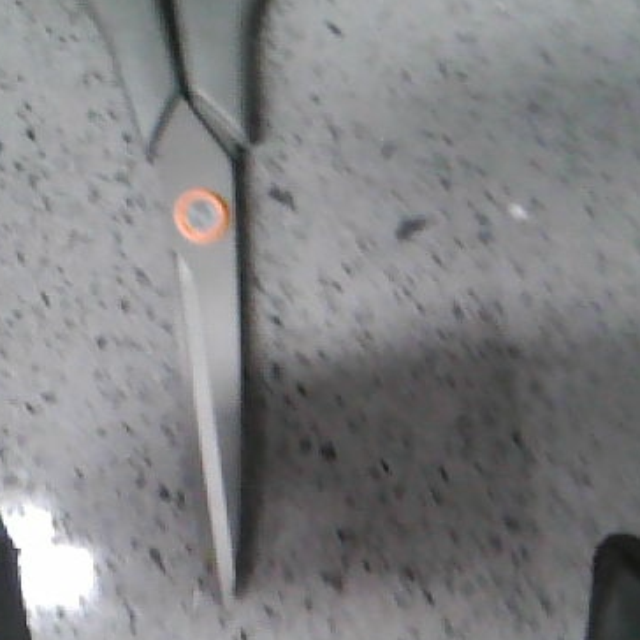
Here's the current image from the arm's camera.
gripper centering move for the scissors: 29 mm to the left; 75 mm up
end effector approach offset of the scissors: 99 mm
